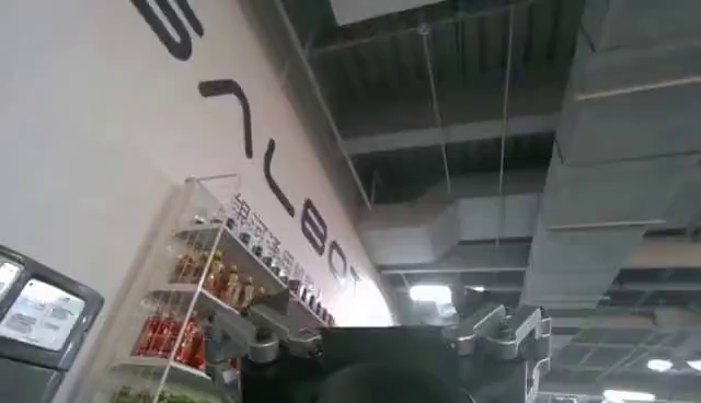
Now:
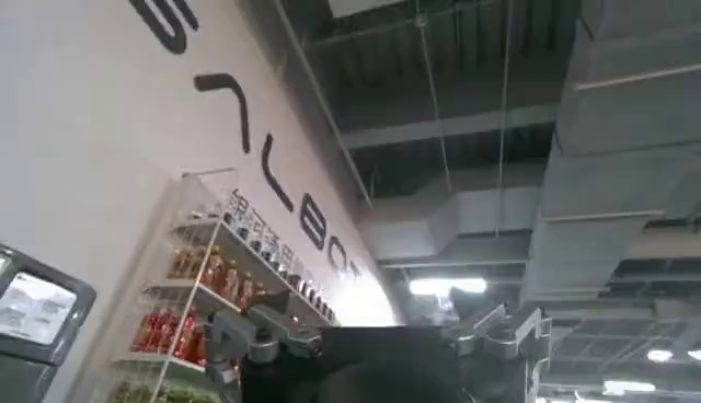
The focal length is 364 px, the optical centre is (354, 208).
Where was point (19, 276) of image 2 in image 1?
[30, 283]
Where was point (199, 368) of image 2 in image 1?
[200, 372]
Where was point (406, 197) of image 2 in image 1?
[407, 203]
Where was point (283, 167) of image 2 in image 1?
[284, 172]
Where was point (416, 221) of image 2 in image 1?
[417, 228]
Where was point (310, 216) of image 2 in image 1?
[311, 221]
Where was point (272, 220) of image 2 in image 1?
[273, 225]
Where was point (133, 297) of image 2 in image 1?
[134, 301]
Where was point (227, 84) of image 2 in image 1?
[231, 90]
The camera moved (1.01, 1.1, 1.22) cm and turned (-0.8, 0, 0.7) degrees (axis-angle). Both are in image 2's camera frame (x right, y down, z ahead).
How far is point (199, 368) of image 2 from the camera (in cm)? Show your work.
Same point in image 1: (200, 372)
Lens distortion: small
Corrected for the turn = (200, 372) rotated by (0.8, 0, -0.7) degrees = (203, 368)
Disparity in x = 203 - 199 = 4 px, too small to triangulate
Estimated depth ≈ 163.6 cm
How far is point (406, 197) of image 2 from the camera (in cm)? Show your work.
Same point in image 1: (407, 203)
Lens distortion: small
Corrected for the turn = (407, 203) rotated by (0.8, 0, -0.7) degrees = (407, 197)
Disparity in x = 407 - 406 = 1 px, too small to triangulate
Estimated depth ≈ 514.1 cm
